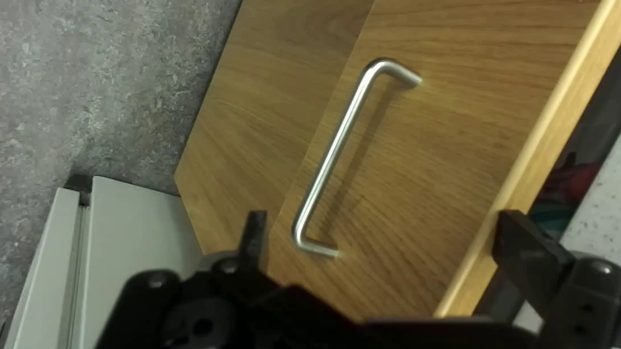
**Estimate the distance from the camera to the spot at pixel (x=463, y=320). Answer in centimeters.**
9.9

**Estimate the distance from the camera to the spot at pixel (x=417, y=3). Answer in centimeters.**
23.5

**Estimate the distance from the camera to the spot at pixel (x=386, y=276). Answer in centimeters.**
19.8

**Estimate the distance from the camera to the spot at pixel (x=8, y=138). Answer in centimeters.**
82.9

**Estimate the distance from the camera to the spot at pixel (x=35, y=262). Answer in centimeters.**
57.2

**Estimate the distance from the camera to the spot at pixel (x=457, y=218). Answer in centimeters.**
17.4

